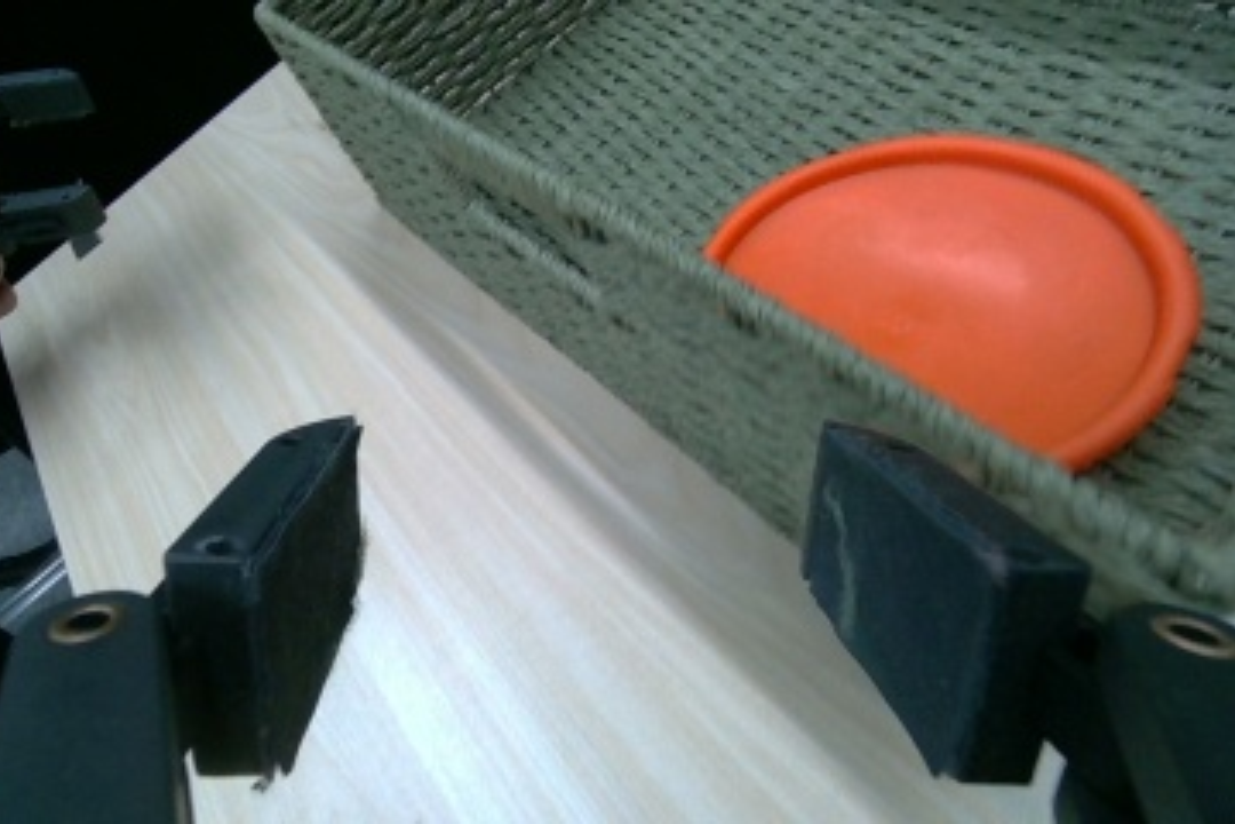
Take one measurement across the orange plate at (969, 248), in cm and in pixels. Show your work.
Physical size ≈ 13.3 cm
Edge pixels: (817, 162), (1174, 374)
Size in pixels = √((1174 - 817)² + (374 - 162)²) = 415 px
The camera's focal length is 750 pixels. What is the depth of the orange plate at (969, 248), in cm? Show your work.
Distance = focal length × physical size / size in pixels = 750 × 13.3 / 415 = 24.0 cm
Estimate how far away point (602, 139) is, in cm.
37.7
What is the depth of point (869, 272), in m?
0.266
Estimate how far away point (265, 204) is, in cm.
48.2
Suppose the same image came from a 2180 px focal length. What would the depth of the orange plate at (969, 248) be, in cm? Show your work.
Distance = focal length × physical size / size in pixels = 2180 × 13.3 / 415 = 69.9 cm
